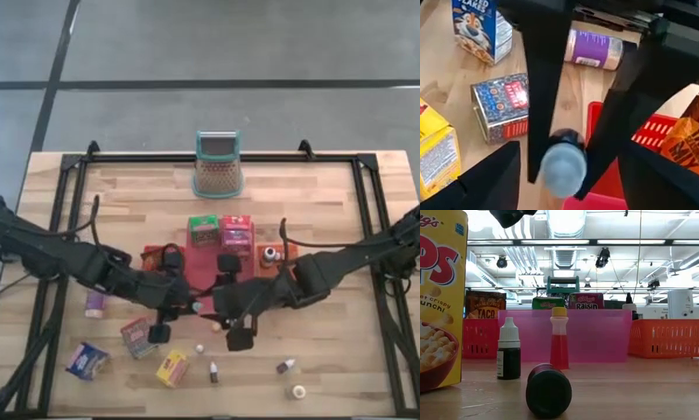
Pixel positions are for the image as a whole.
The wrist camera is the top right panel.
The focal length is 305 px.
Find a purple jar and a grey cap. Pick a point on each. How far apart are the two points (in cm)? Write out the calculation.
Purple jar: pixel (591, 46), depth ≈ 42.9 cm
Grey cap: pixel (563, 165), depth ≈ 11.2 cm
Difference across the image ≈ 11.8 cm
Depth difference = 42.9 - 11.2 = 31.7 cm
Distance = √(difference across the image² + depth difference²) = √(11.8² + 31.7²) = 33.8 cm
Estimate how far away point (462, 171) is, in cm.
33.7
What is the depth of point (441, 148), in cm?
23.6
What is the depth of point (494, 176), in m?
0.08
